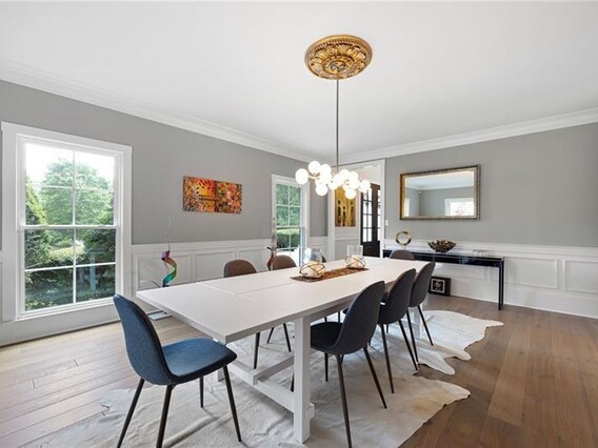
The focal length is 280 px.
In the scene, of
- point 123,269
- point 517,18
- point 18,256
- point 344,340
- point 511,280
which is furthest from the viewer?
point 511,280

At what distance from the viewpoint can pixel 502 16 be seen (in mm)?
1895

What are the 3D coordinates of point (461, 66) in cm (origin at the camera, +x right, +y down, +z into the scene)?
(145, -141, 249)

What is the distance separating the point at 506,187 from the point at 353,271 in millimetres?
3161

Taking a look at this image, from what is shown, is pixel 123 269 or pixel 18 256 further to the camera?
pixel 123 269

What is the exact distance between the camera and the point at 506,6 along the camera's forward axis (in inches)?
71.5

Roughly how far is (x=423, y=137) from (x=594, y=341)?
330cm

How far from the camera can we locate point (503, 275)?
4044 millimetres

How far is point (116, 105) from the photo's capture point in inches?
128

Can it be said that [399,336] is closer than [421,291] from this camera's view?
No

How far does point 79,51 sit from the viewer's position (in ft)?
7.78

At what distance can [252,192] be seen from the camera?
4.74 metres

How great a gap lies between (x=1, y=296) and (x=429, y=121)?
17.0 ft

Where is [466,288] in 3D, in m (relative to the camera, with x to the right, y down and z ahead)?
(2.69, 1.03, 4.45)

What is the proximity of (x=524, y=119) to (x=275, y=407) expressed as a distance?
455 cm

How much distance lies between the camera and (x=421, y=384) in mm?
2074

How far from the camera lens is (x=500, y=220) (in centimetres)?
420

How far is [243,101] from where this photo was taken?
3.29 meters

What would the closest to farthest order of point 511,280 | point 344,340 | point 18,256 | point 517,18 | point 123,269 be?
point 344,340, point 517,18, point 18,256, point 123,269, point 511,280

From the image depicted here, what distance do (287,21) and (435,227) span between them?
4.00m

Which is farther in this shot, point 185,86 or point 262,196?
point 262,196

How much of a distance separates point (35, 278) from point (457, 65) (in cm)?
454

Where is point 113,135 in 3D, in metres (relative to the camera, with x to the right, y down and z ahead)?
(-2.14, -1.03, 3.28)
